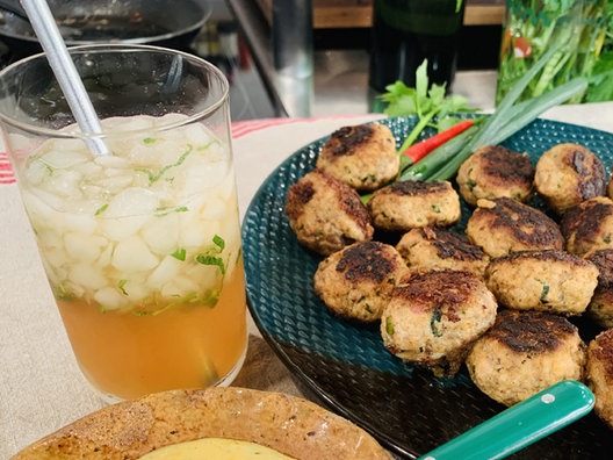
[request] the lemonade drink located at (143, 253) broader than 4in
True or false?
[reply] false
[request] Estimate depth: the green onion located at (511, 123). Answer in inches.
[reply] By my estimate, the green onion located at (511, 123) is 24.9in from the camera.
[request] Hey, how wide's the green leafy vegetable located at (424, 105)? Answer in inches.
[reply] From the image, the width of the green leafy vegetable located at (424, 105) is estimated at 2.3in.
[request] How far into the scene is the green leafy vegetable located at (424, 105), counting from the camera? Answer in inches.
[reply] Measured from the camera, the green leafy vegetable located at (424, 105) is 26.2in away.
